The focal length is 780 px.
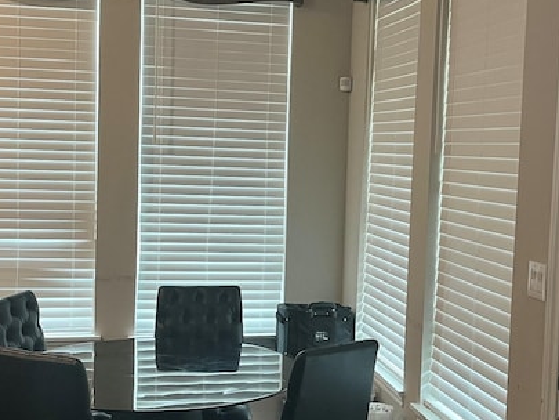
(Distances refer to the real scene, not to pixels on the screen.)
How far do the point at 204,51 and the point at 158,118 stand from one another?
18.1 inches

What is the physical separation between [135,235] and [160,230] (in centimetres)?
15

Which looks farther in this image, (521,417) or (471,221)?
(471,221)

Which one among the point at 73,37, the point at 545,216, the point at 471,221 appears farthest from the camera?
the point at 73,37

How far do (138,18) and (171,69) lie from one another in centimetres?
33

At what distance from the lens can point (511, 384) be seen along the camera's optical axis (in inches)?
101

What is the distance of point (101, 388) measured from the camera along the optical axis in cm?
298

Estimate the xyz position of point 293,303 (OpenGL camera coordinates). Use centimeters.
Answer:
(8, -55, -461)

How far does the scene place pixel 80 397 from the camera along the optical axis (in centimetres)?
259

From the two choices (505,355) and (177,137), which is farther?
(177,137)

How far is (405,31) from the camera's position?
372 centimetres

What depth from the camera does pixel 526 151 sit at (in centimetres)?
250

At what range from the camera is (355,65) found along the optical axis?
4484mm

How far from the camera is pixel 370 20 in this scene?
13.9 feet

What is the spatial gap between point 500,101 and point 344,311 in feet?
5.87

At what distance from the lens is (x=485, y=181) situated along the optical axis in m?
2.86

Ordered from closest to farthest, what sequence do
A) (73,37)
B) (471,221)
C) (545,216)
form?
(545,216)
(471,221)
(73,37)

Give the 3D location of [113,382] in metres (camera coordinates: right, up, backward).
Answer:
(-0.65, -0.68, -3.09)

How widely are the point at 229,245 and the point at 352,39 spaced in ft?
4.57

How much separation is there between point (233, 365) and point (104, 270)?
4.16ft

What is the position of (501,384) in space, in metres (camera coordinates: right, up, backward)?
(0.77, -0.60, -2.69)

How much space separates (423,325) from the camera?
3.34m

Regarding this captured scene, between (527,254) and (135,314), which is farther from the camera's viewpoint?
(135,314)
